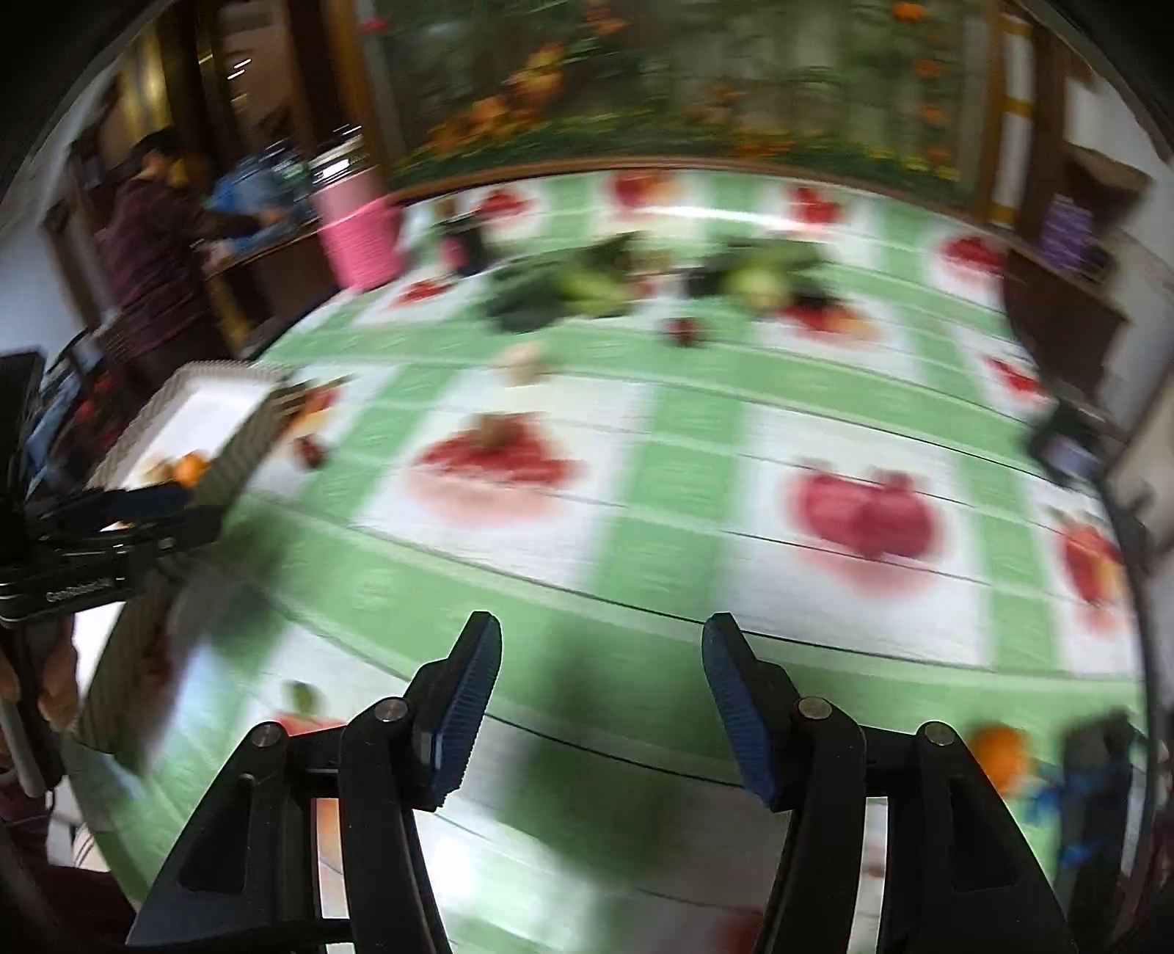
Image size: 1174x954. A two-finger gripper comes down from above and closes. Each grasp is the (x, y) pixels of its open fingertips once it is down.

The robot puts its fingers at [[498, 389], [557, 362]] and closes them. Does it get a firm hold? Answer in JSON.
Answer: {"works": true}

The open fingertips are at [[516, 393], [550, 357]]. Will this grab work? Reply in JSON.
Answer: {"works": true}

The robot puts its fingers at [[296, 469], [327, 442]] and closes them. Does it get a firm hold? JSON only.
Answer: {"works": true}

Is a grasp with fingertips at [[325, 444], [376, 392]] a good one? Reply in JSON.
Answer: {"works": false, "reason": "misses"}

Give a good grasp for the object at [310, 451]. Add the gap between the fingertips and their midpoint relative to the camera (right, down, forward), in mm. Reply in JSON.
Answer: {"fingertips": [[294, 476], [332, 439]], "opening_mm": 36, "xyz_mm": [-189, -32, 255]}

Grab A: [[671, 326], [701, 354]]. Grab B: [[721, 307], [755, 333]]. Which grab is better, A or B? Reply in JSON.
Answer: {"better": "A", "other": "misses"}

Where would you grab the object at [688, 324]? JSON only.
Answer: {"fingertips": [[643, 350], [732, 332]]}

